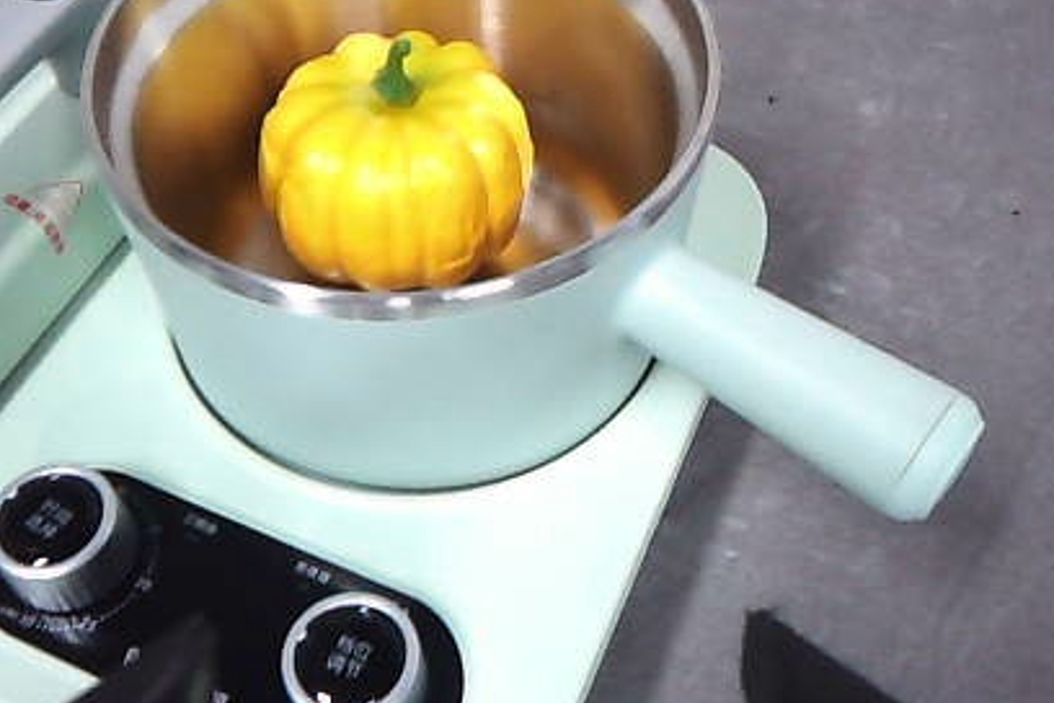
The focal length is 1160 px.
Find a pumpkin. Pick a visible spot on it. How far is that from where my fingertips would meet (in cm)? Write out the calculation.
Where the fingertips would meet: at (481, 656), depth ≈ 12.3 cm
Pumpkin: at (396, 164), depth ≈ 32.0 cm
Ahead = object depth - fingertip depth = 32.0 - 12.3 = 19.7 cm
Right of the fingertips ≈ -2.2 cm
Down from the fingertips ≈ -8.8 cm
Distance = √(ahead² + right² + down²) = √(19.7² + (-2.2)² + (-8.8)²) = 21.7 cm
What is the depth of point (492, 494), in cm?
31.8
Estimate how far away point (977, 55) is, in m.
0.492
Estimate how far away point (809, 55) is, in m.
0.496
